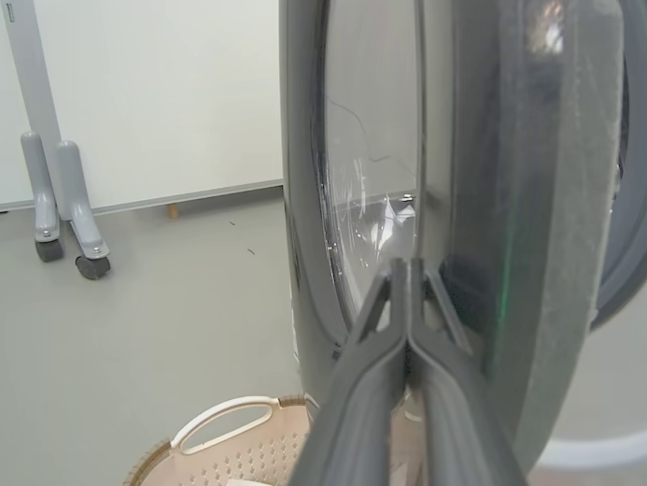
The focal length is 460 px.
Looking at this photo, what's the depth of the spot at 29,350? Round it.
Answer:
80 centimeters.
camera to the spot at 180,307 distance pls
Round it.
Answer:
91 centimeters.
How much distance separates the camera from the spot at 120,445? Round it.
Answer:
61 centimeters.
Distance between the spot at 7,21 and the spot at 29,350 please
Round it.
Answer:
67 centimeters.
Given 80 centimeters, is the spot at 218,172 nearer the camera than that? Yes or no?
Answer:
No.
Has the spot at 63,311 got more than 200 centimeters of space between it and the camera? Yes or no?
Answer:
No.
